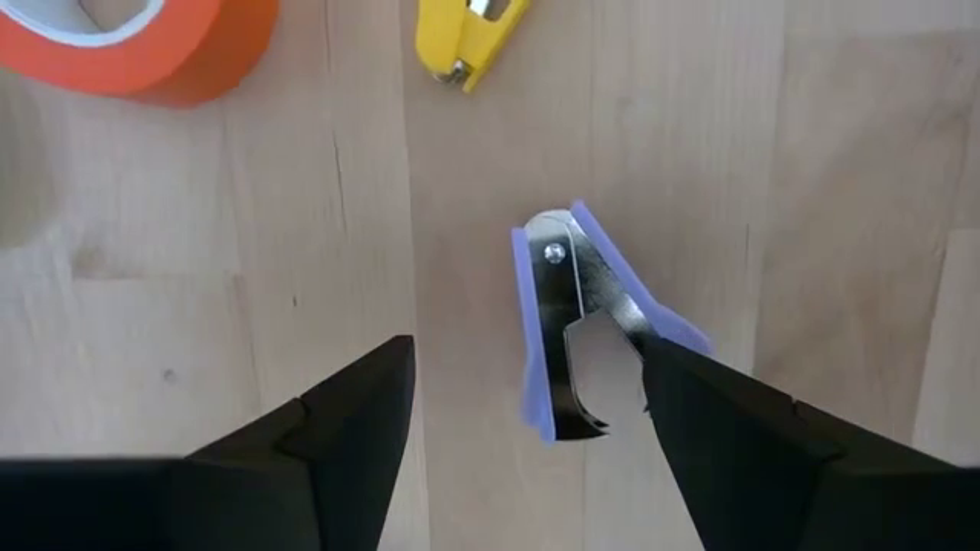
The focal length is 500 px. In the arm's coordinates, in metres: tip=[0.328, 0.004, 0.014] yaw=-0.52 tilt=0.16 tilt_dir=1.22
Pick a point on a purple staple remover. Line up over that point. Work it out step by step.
Purple staple remover: at (576, 276)
Going straight down, the gripper lands at: (532, 340)
Error right in the image ≈ 0.011 m
Error up in the image ≈ 0.015 m
Image right, in the arm's axes = (cos(yaw), sin(yaw)) = (cos(-0.52), sin(-0.52)) = (0.868, -0.497)
Image up, in the arm's axes = (-sin(yaw), cos(yaw)) = (0.497, 0.868)
Move = error right · image right + error up · image up = 0.011 · (0.868, -0.497) + 0.015 · (0.497, 0.868) = (0.017, 0.008) m
Goal = tip + move = (0.328, 0.004) + (0.017, 0.008) = (0.345, 0.012) m
Length of the move = √(0.017² + 0.008²) = 0.019 m
Lined up to begin with (within 0.02 m)? 0.019 < 0.02, so yes
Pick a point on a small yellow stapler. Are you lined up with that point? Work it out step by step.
Small yellow stapler: at (461, 39)
Going straight down, the gripper lands at: (532, 340)
Error right in the image ≈ -0.016 m
Error up in the image ≈ 0.069 m
Image right, in the arm's axes = (cos(yaw), sin(yaw)) = (cos(-0.52), sin(-0.52)) = (0.868, -0.497)
Image up, in the arm's axes = (-sin(yaw), cos(yaw)) = (0.497, 0.868)
Move = error right · image right + error up · image up = -0.016 · (0.868, -0.497) + 0.069 · (0.497, 0.868) = (0.020, 0.068) m
Goal = tip + move = (0.328, 0.004) + (0.020, 0.068) = (0.348, 0.072) m
Length of the move = √(0.020² + 0.068²) = 0.071 m
Lined up (within 0.02 m)? 0.071 ≥ 0.02, so no
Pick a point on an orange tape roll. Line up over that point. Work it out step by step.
Orange tape roll: at (181, 52)
Going straight down, the gripper lands at: (532, 340)
Error right in the image ≈ -0.073 m
Error up in the image ≈ 0.064 m
Image right, in the arm's axes = (cos(yaw), sin(yaw)) = (cos(-0.52), sin(-0.52)) = (0.868, -0.497)
Image up, in the arm's axes = (-sin(yaw), cos(yaw)) = (0.497, 0.868)
Move = error right · image right + error up · image up = -0.073 · (0.868, -0.497) + 0.064 · (0.497, 0.868) = (-0.032, 0.092) m
Goal = tip + move = (0.328, 0.004) + (-0.032, 0.092) = (0.296, 0.096) m
Length of the move = √((-0.032)² + 0.092²) = 0.097 m
Lined up to begin with (within 0.02 m)? 0.097 ≥ 0.02, so no
